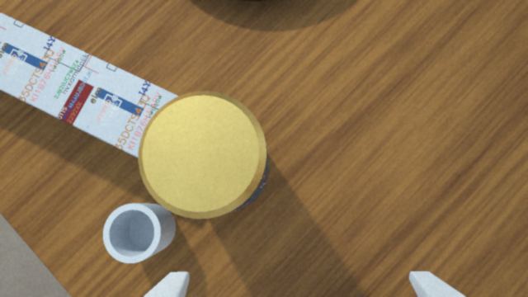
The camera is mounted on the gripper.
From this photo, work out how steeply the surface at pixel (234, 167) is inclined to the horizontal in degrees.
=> approximately 0 degrees
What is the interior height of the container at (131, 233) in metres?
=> approximately 0.03 meters
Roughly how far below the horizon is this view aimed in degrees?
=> approximately 81 degrees
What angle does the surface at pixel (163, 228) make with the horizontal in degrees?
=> approximately 89 degrees
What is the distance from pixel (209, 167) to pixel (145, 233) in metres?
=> approximately 0.13 meters
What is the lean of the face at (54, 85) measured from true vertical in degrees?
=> approximately 90 degrees
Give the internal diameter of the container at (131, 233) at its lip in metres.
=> approximately 0.03 meters
